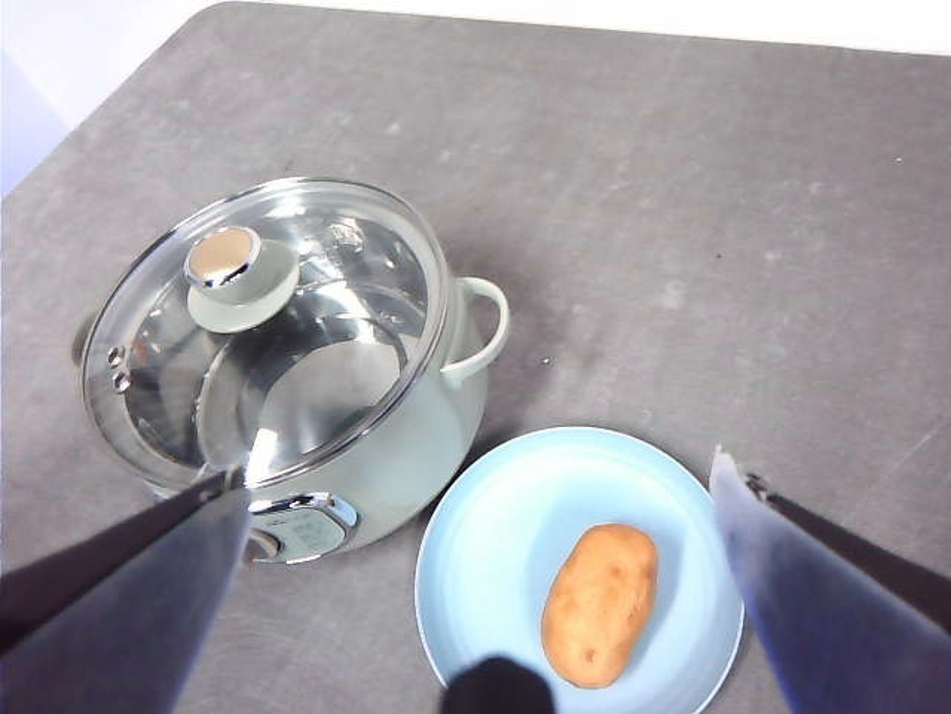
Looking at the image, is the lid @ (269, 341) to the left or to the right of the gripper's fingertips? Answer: left
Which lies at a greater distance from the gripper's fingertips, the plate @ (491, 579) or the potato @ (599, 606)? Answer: plate
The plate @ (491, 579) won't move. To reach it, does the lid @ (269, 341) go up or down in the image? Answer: down
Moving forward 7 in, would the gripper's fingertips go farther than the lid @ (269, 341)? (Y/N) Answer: N
